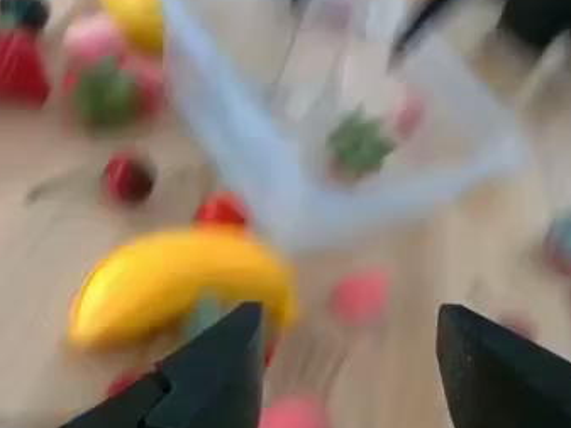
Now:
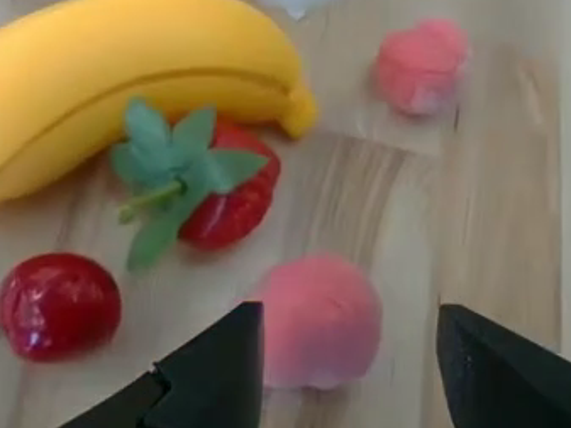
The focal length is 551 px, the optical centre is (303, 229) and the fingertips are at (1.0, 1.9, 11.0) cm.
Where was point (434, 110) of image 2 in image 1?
[367, 326]
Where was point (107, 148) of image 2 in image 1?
[181, 314]
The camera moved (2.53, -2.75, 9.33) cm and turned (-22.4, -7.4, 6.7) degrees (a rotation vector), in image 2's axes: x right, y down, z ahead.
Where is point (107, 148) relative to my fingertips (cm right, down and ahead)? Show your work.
In image 1: (181, 314)
Lens distortion: small
With the camera's turn undone = (181, 314) rotated by (22.4, 7.4, -6.7) degrees = (252, 106)
Parallax in x = 252 - 107 = 145 px
Pixels from centre = 252 - 303 = -51 px
Depth = (focal length · move right - pixels from centre · move ahead) / parallax = (551 · 2.53 - (-51) · 9.33) / 145 = (1394.03 - (-475.83)) / 145 = 1869.86 / 145 = 12.9 cm
Right of the camera = (x - centre x) · depth / focal length = (107 - 303) · 12.9 / 551 = -4.6 cm
Down from the camera = (y - centre y) · depth / focal length = (148 - 229) · 12.9 / 551 = -1.9 cm
Offset = (right, down, depth) - fingertips = (-4.6, -1.9, 12.9) - (1.0, 1.9, 11.0) = (-5.6, -3.8, 1.9) cm
Between the fingers? no
